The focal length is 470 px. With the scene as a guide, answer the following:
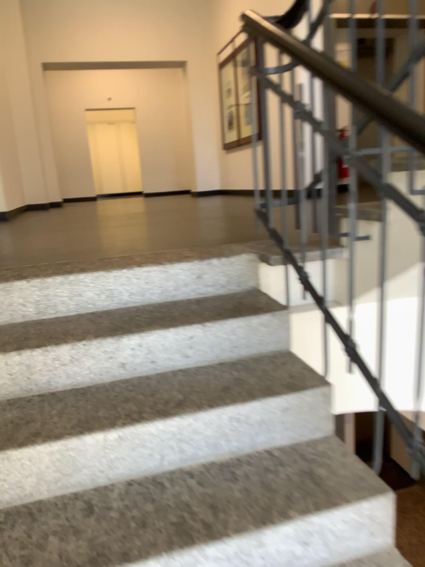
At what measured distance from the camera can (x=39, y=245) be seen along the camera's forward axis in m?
2.50

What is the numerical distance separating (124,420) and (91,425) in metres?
0.09

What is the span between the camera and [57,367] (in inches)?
58.6

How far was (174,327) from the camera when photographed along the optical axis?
1573 mm

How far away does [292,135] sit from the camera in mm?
1857

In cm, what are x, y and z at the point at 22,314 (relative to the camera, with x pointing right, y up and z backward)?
(-70, -14, -172)

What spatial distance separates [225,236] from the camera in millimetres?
2447

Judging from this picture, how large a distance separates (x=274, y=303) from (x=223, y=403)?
0.55 m

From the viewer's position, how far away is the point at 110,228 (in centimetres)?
311

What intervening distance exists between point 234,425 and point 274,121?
1.20 m

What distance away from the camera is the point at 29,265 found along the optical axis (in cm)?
195

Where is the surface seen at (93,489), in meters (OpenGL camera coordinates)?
(-0.32, -0.58, -1.27)

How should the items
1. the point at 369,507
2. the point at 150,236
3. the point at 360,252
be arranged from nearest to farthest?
the point at 369,507
the point at 360,252
the point at 150,236

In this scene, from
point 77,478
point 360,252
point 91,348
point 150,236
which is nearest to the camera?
point 77,478

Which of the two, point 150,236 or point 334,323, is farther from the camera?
point 150,236

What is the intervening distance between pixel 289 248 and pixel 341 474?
0.85 meters

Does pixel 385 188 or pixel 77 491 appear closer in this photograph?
pixel 385 188

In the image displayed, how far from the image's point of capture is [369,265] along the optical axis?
1801mm

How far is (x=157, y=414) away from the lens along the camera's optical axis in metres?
1.32

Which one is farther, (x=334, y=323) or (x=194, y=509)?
(x=334, y=323)

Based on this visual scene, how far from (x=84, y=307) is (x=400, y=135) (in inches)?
48.5

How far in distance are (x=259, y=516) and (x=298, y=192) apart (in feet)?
3.71

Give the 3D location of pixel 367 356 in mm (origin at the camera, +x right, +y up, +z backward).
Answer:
(601, -306, -1805)
